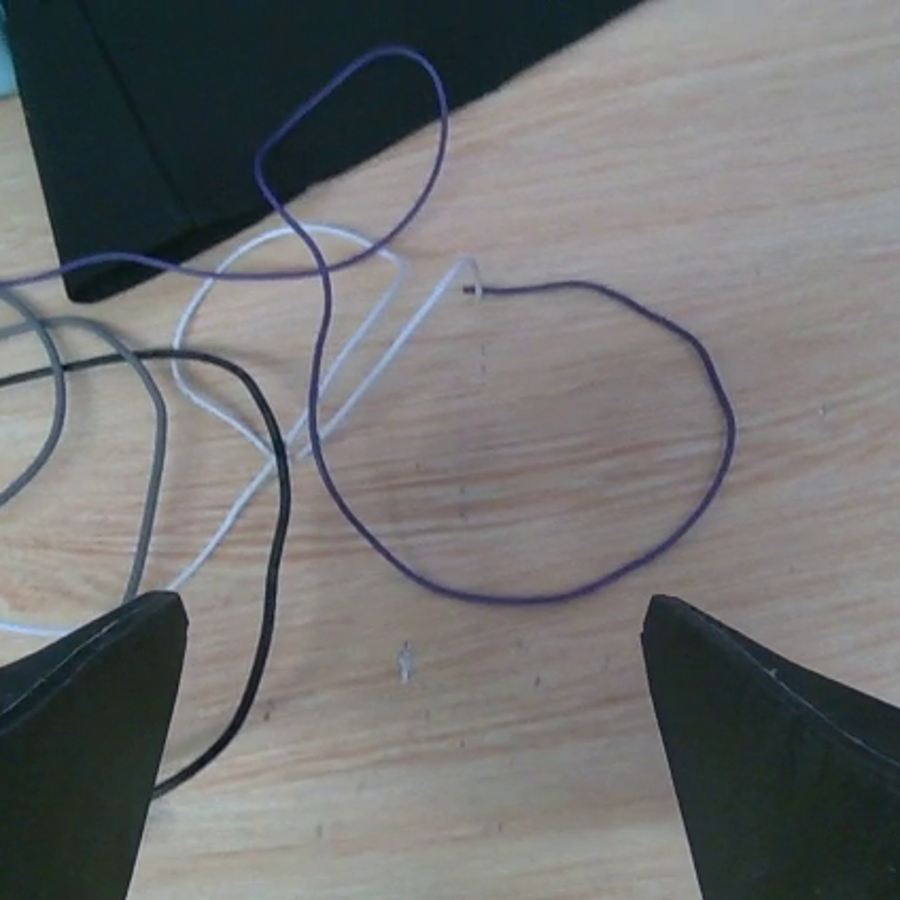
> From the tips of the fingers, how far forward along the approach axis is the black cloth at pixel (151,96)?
16.8 cm
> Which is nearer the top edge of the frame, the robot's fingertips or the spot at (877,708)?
the robot's fingertips
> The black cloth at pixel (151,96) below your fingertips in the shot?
no
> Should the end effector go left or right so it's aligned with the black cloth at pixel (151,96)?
left
